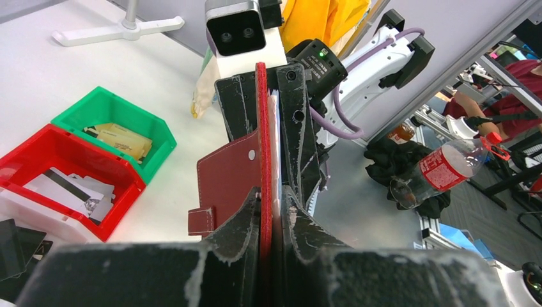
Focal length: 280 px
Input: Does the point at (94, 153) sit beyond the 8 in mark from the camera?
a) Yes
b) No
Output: a) Yes
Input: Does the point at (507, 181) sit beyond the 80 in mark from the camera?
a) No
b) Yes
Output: b) Yes
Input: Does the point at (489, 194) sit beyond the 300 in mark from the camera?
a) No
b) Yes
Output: a) No
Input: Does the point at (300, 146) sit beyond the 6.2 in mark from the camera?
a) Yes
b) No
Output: a) Yes
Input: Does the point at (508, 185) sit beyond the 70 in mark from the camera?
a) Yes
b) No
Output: a) Yes
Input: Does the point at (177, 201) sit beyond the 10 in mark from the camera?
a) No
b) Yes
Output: b) Yes
